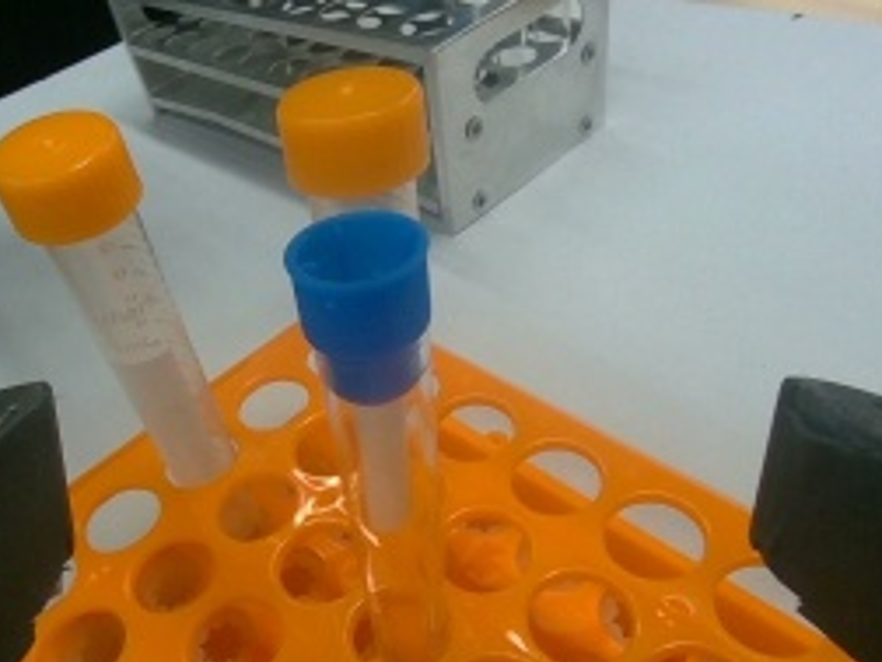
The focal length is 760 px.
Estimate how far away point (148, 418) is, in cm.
15.4
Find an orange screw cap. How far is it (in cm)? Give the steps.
Position in the image: (61, 166)
Edges: (5, 204), (124, 151)
Span in pixels = √((124 − 5)² + (204 − 151)²) = 130 px
True span ≈ 1.9 cm
Distance from the camera = focal length × true span / span in pixels = 760 × 1.9 / 130 = 11.1 cm
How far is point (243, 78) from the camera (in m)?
0.353
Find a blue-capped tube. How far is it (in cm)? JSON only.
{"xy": [358, 253], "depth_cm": 8.8}
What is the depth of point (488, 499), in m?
0.154
